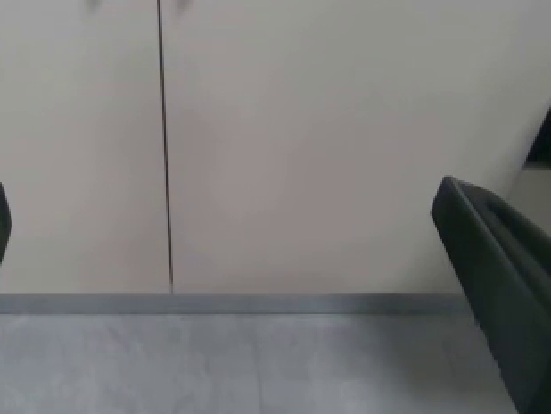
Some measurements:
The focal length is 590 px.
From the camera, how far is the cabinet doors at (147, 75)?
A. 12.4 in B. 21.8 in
B
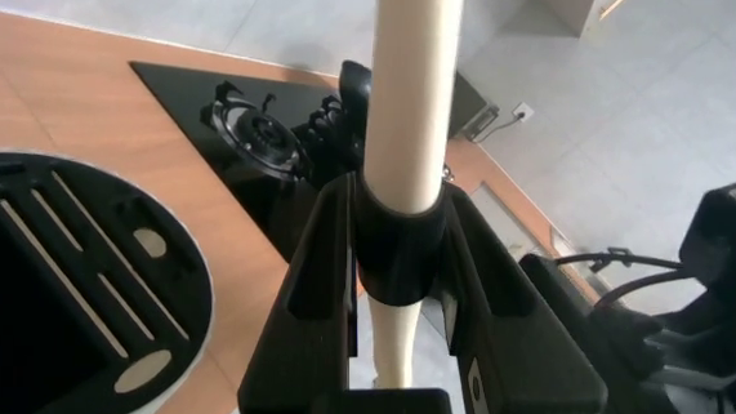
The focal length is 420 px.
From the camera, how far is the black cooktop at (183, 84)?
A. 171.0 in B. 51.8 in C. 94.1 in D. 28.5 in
D
